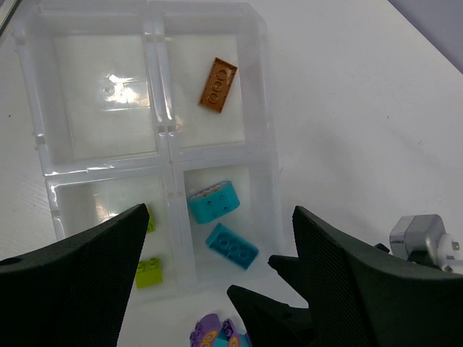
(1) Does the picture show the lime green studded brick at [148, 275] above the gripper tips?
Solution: No.
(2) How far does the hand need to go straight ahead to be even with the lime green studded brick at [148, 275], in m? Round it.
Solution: I'd say 0.05 m.
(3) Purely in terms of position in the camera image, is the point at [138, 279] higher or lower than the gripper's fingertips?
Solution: The point at [138, 279] is lower in the camera image.
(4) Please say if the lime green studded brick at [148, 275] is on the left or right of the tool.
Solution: Left, that's it.
